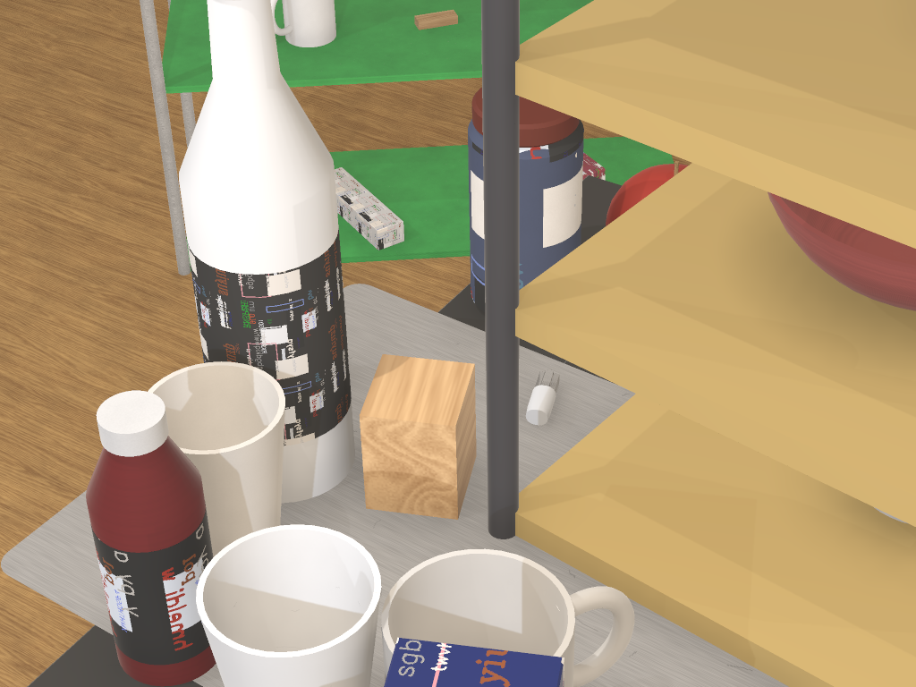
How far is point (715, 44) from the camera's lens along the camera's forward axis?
75.1 centimetres

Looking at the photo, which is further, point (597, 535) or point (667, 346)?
point (597, 535)

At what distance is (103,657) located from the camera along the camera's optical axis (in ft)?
2.781

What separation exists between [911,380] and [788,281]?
8.9cm

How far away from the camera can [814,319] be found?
0.810 meters

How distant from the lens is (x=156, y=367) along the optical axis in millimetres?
2353

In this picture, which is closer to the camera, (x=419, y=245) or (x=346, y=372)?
(x=346, y=372)

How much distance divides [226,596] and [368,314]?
0.323 meters

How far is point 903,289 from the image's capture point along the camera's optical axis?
0.766 metres

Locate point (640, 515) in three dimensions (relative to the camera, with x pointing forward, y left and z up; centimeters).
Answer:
(89.7, -9.4, -8.9)

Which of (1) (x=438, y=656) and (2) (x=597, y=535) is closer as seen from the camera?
(1) (x=438, y=656)

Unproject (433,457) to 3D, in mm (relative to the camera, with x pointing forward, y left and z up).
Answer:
(897, 13, -59)

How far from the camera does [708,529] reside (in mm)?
888

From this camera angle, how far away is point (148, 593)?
79.4 centimetres

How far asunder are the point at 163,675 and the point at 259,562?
0.290 feet

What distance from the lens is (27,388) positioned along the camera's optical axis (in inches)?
91.41

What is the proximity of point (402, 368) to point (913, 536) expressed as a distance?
0.276 metres
